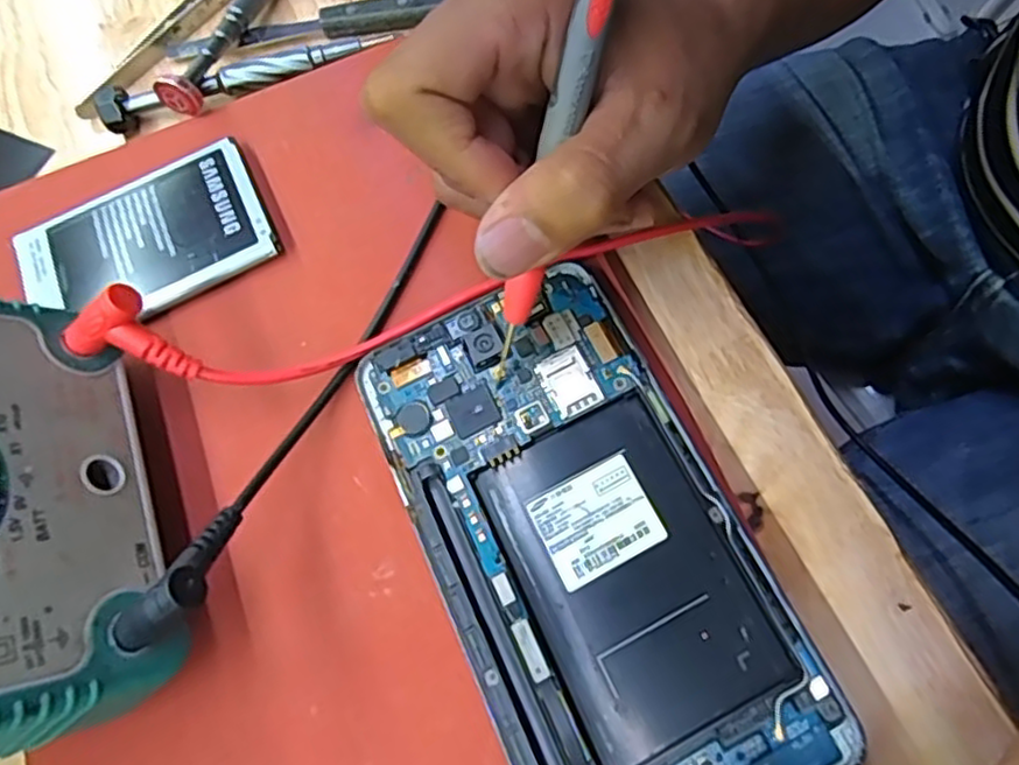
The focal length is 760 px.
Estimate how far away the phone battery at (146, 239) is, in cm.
25.1
